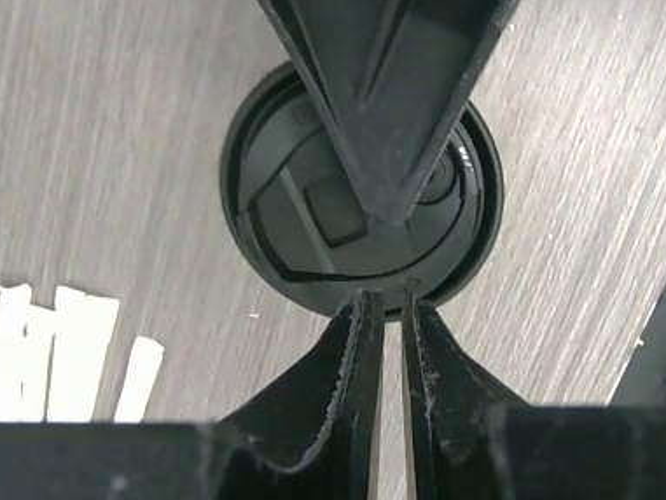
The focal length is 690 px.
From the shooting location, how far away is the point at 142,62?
311 millimetres

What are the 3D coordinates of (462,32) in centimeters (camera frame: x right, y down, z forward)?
(2.9, -4.9, 15.1)

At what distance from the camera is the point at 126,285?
0.343 meters

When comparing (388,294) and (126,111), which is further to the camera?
(126,111)

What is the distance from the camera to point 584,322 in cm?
31.1

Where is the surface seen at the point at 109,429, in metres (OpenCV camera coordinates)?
(-0.011, 0.009, 0.036)

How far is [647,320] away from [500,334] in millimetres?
68

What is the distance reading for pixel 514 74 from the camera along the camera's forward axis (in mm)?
286

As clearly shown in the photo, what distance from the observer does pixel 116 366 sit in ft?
1.165

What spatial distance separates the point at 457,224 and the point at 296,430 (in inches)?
5.26

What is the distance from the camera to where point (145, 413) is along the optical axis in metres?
0.361

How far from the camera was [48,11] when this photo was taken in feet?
1.023

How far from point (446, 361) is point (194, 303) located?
0.826 ft

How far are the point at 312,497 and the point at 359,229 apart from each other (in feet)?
0.532

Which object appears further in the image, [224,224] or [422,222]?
[224,224]

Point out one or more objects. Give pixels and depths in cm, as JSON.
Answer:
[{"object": "lid", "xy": [266, 194], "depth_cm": 20.8}]

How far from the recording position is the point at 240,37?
301 millimetres

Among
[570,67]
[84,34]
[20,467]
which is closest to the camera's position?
[20,467]
